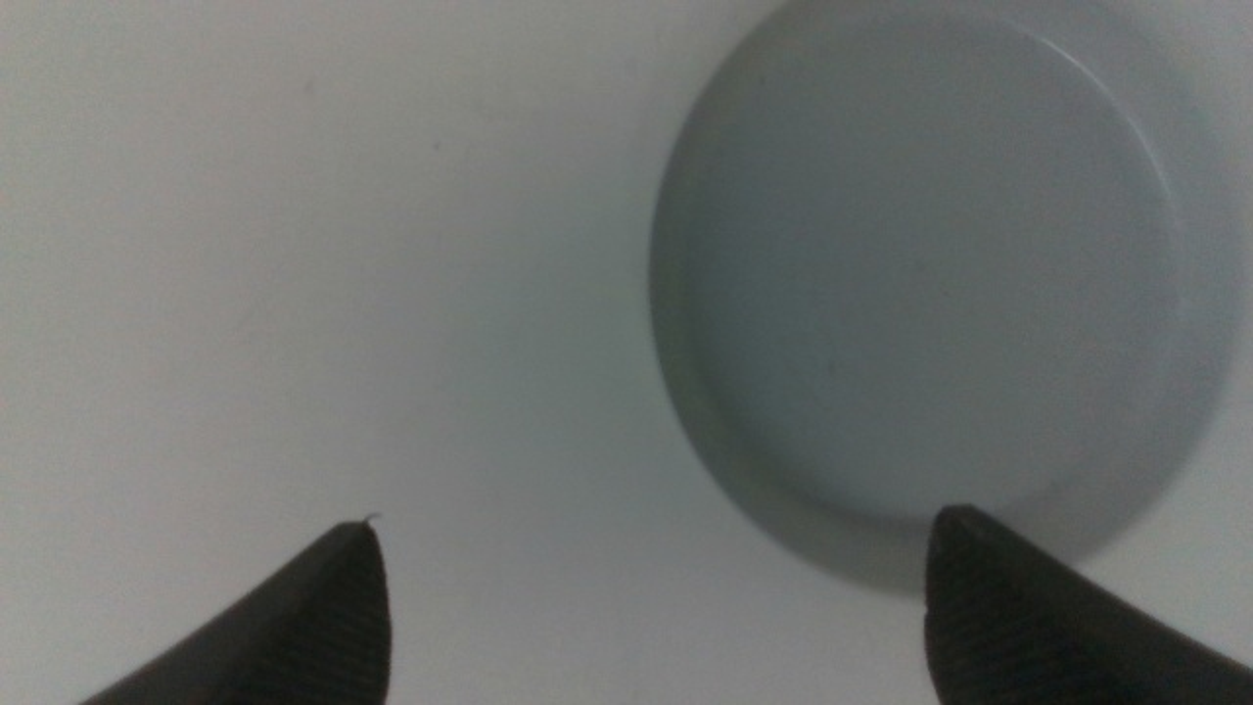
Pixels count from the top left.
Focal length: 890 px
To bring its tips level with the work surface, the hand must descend 14 centimetres.
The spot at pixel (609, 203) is 0 centimetres above the work surface.
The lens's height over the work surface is 25 centimetres.
